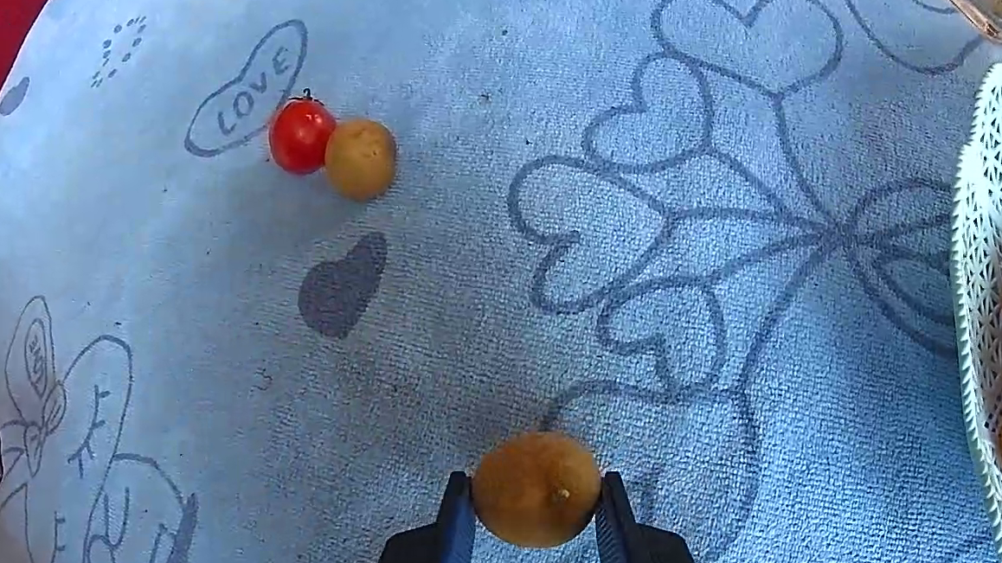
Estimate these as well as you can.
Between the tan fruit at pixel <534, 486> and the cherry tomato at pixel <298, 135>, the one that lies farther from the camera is the cherry tomato.
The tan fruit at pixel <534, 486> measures 2.7 cm across.
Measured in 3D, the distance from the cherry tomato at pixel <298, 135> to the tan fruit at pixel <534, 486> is 14.3 cm.
